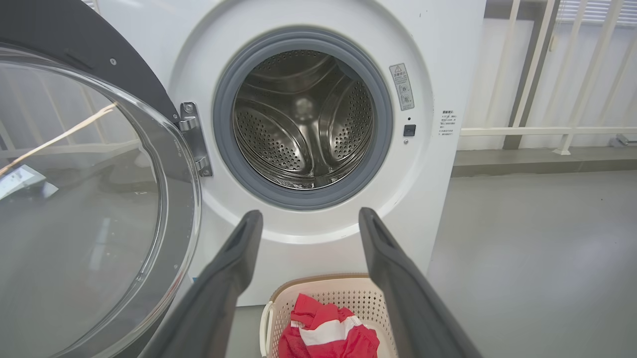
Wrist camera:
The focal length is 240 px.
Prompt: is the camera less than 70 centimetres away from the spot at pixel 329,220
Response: yes

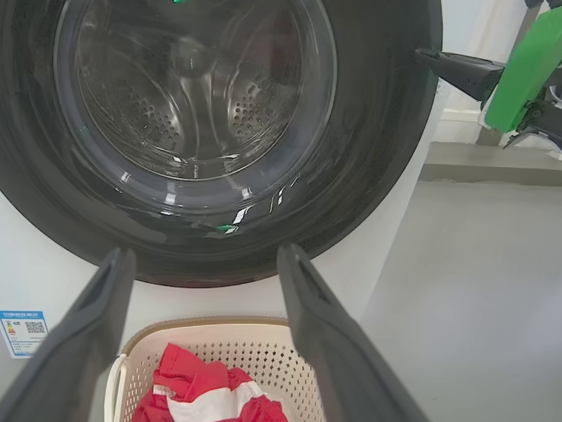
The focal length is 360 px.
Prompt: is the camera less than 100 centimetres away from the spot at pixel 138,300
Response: yes

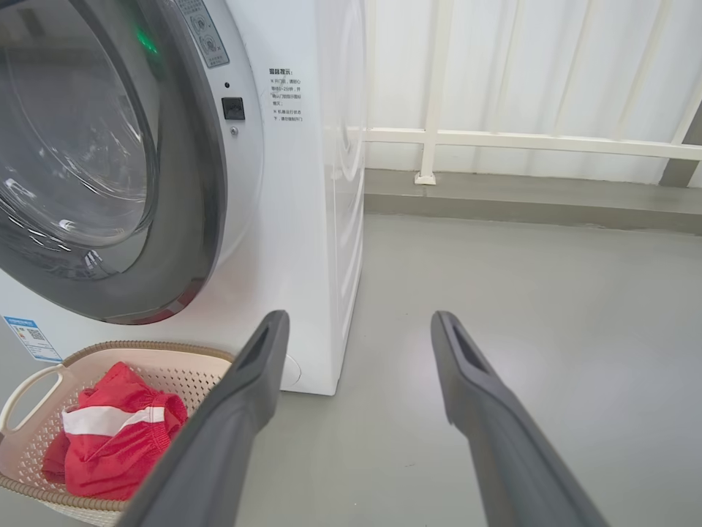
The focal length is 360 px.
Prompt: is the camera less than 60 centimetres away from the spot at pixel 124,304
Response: yes

